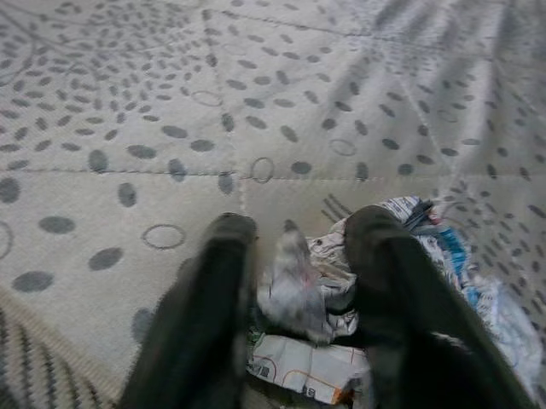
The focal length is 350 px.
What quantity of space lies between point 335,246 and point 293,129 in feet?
0.15

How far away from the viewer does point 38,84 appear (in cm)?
11.0

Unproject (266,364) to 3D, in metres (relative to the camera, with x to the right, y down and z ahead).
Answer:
(-0.002, 0.037, 0.079)

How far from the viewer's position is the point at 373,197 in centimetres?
11.8

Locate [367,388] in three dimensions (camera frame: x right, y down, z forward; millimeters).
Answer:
(21, 42, 78)

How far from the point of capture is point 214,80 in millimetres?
131

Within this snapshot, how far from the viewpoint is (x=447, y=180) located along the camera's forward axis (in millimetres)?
134

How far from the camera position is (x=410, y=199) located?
12.4 cm

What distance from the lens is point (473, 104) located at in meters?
0.17

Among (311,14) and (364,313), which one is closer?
(364,313)

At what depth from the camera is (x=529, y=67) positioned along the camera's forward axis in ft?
0.69

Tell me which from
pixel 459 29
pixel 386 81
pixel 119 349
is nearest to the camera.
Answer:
pixel 119 349

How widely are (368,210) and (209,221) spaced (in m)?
0.05

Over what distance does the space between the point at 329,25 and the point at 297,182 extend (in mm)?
107

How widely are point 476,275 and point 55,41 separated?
167 millimetres

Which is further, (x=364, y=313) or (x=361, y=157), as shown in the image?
(x=361, y=157)

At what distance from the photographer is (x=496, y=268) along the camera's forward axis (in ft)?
0.37

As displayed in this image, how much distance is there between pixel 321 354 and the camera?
3.17 inches

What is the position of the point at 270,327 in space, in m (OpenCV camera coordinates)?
(-0.001, 0.030, 0.084)

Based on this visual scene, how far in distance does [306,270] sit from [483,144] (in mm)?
110

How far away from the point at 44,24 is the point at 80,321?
0.11 meters

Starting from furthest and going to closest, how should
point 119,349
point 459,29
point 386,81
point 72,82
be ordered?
1. point 459,29
2. point 386,81
3. point 72,82
4. point 119,349
